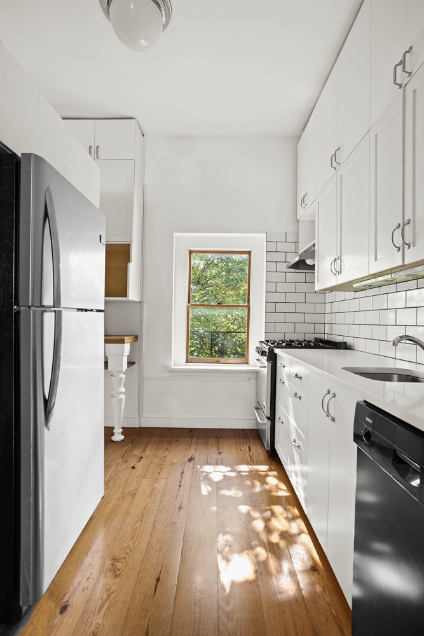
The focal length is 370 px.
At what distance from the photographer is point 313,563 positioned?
166cm

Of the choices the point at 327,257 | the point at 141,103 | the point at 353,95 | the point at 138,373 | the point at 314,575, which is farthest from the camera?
the point at 138,373

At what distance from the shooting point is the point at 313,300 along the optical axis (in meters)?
3.57

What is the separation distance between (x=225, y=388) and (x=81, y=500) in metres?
2.02

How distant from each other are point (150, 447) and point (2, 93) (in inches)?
103

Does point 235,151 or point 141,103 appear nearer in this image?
point 141,103

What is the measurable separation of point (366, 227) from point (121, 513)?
200cm

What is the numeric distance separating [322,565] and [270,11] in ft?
9.34

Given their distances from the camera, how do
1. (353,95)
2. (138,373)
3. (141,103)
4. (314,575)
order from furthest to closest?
(138,373)
(141,103)
(353,95)
(314,575)

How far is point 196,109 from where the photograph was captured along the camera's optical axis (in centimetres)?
311

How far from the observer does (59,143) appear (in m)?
1.77

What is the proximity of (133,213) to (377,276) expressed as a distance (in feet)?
7.38

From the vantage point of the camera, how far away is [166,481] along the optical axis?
2469 millimetres

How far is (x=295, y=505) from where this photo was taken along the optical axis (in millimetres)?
2186

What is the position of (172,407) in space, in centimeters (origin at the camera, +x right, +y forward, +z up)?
(-38, 362, -87)

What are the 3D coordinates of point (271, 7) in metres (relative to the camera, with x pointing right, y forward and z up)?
(0.33, 2.04, 1.71)

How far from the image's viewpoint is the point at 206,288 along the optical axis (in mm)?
3818

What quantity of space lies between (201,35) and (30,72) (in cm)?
134

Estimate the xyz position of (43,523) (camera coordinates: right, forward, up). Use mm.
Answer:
(-614, 1350, -750)

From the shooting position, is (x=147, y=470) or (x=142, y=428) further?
(x=142, y=428)

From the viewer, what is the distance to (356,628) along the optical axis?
1142 mm

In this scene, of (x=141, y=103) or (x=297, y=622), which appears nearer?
(x=297, y=622)

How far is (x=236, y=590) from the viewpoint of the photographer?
4.87ft
